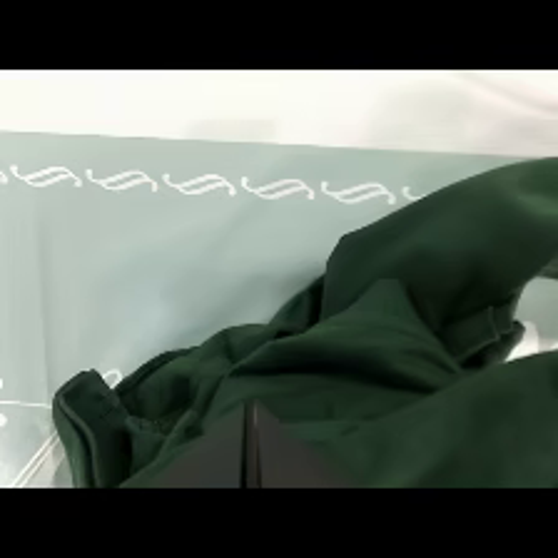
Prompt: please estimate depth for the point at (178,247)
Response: About 28.1 centimeters from the camera.

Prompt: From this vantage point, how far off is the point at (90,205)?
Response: Looks like 27.8 centimeters.

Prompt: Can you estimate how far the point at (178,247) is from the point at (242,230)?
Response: Somewhere around 3.3 centimeters.

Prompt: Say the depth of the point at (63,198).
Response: The camera is 27.8 centimeters from the point at (63,198).

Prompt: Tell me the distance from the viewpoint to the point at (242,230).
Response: Its depth is about 27.6 centimeters.

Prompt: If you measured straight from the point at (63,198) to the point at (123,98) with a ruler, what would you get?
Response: About 5.6 centimeters apart.

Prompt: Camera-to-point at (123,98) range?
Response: I'd say 25.9 centimeters.

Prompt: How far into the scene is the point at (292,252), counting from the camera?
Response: 27.7 centimeters, roughly.

